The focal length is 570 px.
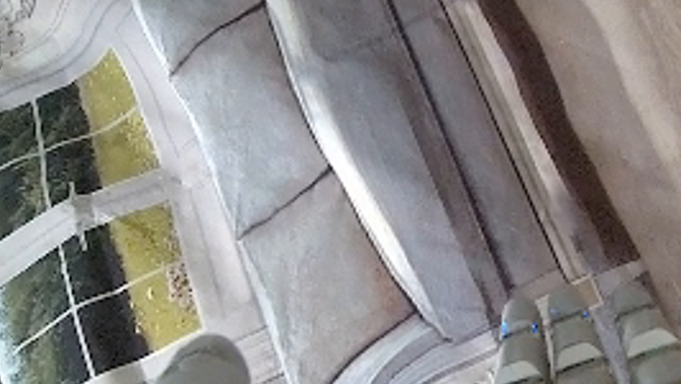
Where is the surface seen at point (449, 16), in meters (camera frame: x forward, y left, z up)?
(0.590, -0.113, 0.161)

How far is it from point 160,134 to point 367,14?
0.933 feet

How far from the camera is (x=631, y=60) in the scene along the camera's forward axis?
50.7 cm

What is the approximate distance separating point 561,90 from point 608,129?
2.23 inches

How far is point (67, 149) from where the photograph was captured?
2.565 ft

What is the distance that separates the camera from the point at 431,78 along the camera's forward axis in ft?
1.890

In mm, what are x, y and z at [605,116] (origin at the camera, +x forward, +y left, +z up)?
(506, -248, 68)

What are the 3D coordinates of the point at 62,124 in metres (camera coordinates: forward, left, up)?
(0.804, 0.315, 0.066)

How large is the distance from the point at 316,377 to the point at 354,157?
0.211 m

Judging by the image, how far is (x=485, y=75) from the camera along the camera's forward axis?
55.7cm

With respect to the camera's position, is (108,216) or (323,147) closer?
(323,147)

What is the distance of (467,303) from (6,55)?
26.72 inches

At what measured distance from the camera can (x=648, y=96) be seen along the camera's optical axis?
493 mm

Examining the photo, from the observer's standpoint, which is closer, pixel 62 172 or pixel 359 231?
pixel 359 231

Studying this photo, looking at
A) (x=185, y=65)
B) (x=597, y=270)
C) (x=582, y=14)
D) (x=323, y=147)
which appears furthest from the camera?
(x=185, y=65)

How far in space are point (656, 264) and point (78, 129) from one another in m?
0.679

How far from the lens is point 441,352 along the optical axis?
51.6cm

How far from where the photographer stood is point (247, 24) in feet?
2.213

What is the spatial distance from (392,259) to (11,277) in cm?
45.8

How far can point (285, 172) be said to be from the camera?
643 millimetres

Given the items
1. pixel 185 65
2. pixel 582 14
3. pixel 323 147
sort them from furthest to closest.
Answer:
pixel 185 65 → pixel 323 147 → pixel 582 14

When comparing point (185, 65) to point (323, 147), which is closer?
point (323, 147)

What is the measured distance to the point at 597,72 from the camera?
0.518 meters
